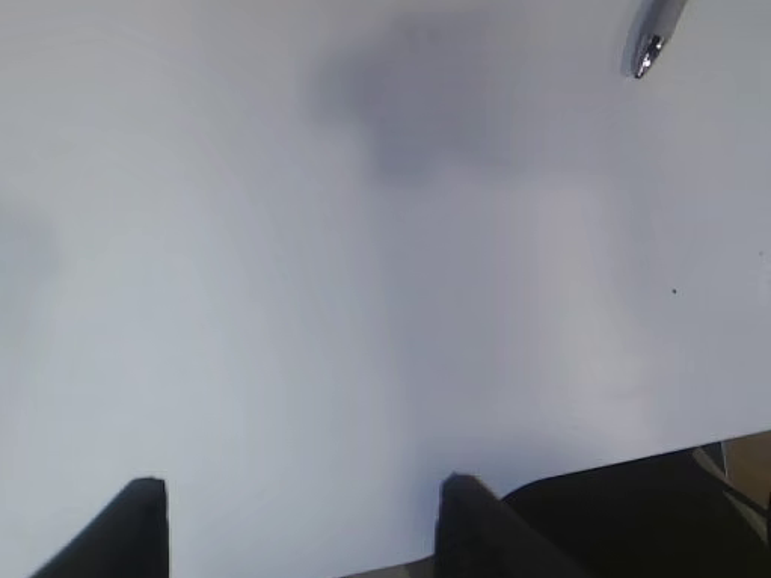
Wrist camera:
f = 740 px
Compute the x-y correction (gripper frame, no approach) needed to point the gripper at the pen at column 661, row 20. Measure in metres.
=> 0.147 metres right, 0.082 metres up
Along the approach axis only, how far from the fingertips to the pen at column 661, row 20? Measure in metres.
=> 0.227 metres
